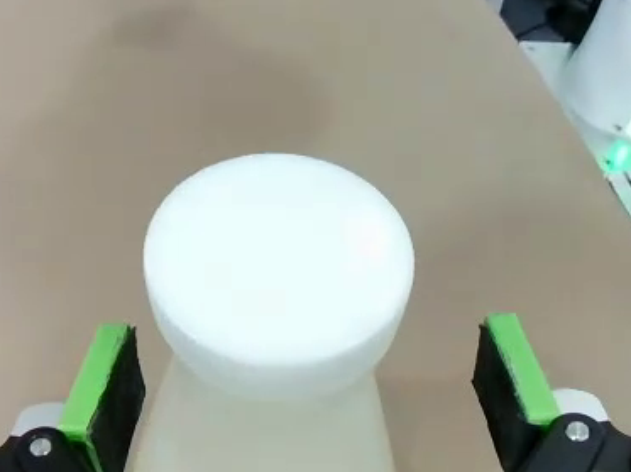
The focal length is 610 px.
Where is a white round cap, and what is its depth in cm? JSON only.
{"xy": [281, 259], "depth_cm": 10.8}
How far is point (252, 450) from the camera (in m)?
0.11
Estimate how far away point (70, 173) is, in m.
0.35
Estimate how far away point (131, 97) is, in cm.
41.3
